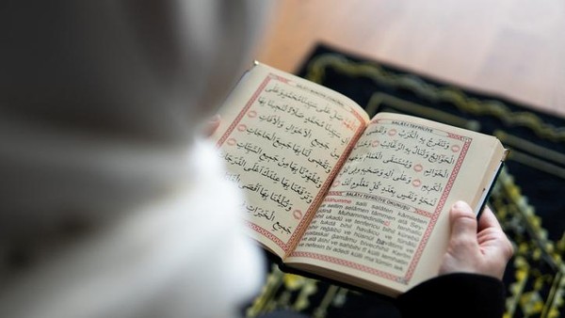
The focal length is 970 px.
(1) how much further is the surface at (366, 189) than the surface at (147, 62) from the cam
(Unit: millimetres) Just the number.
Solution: 302
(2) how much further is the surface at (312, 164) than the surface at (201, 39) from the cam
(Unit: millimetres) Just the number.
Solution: 329
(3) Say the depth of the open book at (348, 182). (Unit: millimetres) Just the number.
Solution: 762
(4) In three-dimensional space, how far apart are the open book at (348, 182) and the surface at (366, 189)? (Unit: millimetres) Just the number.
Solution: 18
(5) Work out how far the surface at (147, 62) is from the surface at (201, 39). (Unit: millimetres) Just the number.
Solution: 27
